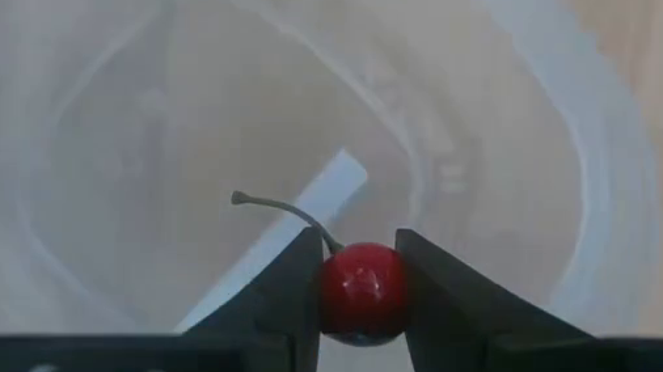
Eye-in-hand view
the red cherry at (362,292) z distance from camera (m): 0.08
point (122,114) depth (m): 0.13
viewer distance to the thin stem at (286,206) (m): 0.13
